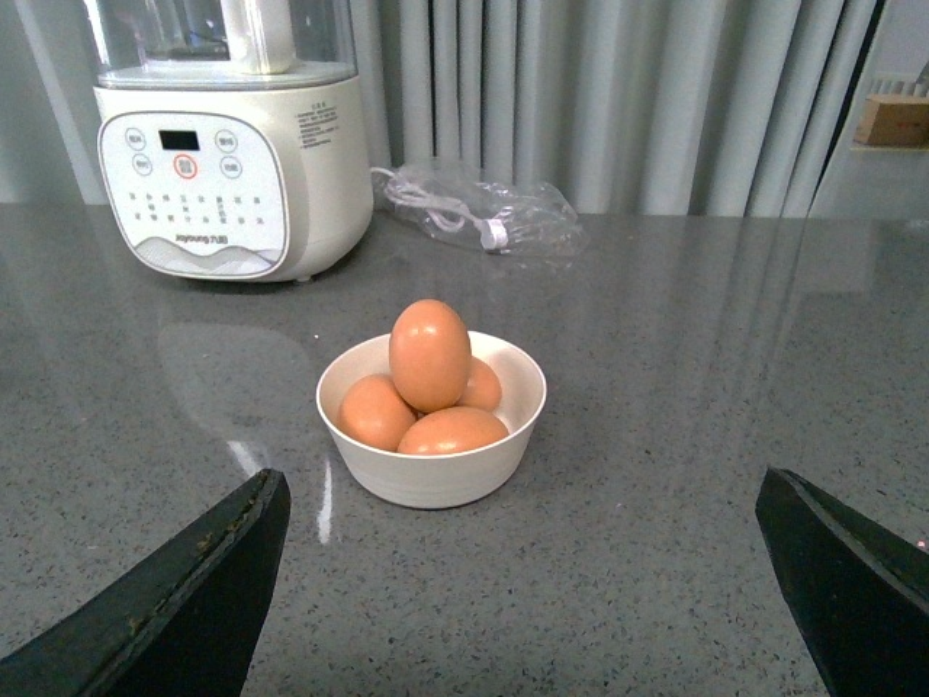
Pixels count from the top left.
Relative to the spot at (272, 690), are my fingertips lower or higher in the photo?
In the photo, the fingertips appear higher than the spot at (272, 690).
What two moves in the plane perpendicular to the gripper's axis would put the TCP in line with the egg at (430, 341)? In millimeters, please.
Go 26 mm left and 66 mm down.
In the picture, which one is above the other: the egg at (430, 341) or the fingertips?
The egg at (430, 341) appears above the fingertips in the picture.
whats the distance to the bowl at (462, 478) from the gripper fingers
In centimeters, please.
Distance is 17.4 cm.
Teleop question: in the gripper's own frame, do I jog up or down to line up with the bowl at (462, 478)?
It's down.
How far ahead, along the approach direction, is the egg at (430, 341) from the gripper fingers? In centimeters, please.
17.3 cm in the pointing direction.
